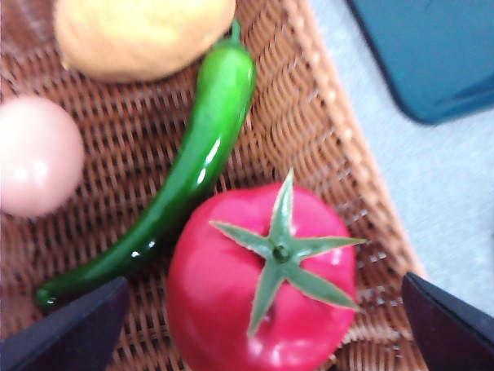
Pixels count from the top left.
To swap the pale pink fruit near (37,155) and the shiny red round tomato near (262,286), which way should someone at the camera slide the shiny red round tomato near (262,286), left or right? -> Left.
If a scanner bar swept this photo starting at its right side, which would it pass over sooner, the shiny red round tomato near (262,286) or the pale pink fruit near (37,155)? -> The shiny red round tomato.
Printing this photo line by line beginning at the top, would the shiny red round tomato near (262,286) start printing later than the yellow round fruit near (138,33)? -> Yes.
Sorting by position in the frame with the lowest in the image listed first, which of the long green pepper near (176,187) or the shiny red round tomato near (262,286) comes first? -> The shiny red round tomato.
